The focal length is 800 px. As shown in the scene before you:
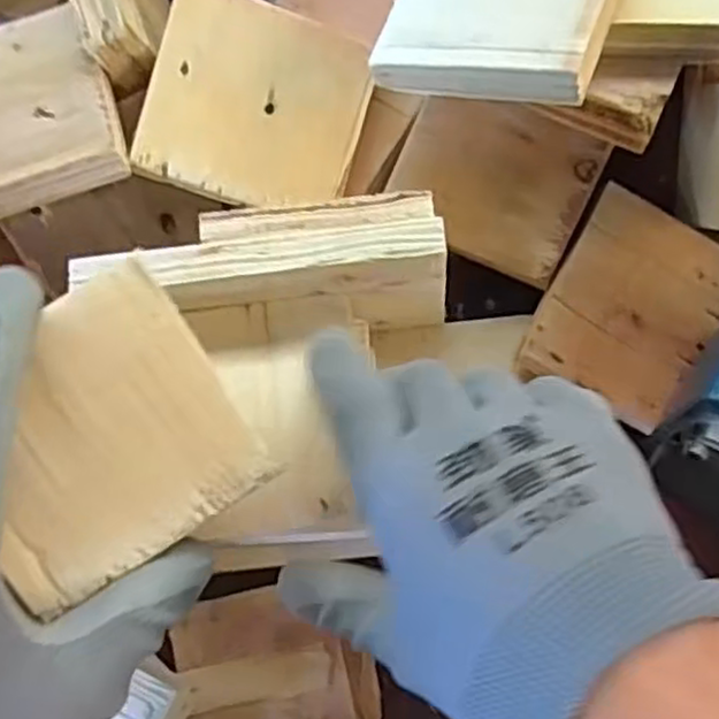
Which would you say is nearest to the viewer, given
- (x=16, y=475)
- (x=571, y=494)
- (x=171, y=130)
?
(x=571, y=494)

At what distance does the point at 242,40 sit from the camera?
1.186 ft

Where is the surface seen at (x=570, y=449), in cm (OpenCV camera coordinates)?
(6.2, 2.8, 22.9)

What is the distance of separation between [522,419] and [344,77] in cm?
19.8

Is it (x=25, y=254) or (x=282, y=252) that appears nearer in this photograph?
(x=282, y=252)

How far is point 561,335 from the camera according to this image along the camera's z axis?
0.35 metres

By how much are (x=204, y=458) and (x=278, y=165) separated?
0.16m

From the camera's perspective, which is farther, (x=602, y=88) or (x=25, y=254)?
(x=25, y=254)

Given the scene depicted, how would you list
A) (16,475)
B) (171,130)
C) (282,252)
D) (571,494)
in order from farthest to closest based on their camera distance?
(171,130) > (282,252) > (16,475) > (571,494)

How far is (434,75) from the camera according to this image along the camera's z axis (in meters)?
0.32

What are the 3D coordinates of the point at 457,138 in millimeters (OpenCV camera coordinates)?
(45, -95, 366)

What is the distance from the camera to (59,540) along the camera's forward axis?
24.3 cm

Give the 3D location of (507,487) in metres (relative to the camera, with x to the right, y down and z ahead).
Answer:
(0.042, 0.037, 0.216)

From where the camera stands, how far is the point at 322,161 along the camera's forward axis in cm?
36.9

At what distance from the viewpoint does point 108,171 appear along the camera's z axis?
343 mm

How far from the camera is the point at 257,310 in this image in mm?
330

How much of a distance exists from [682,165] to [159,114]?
0.24 m

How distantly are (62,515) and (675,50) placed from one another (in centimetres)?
29.0

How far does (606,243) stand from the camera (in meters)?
0.36

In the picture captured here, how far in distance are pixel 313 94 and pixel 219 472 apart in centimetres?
19.3

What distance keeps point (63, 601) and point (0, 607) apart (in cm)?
3.6

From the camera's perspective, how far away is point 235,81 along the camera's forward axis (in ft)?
1.18
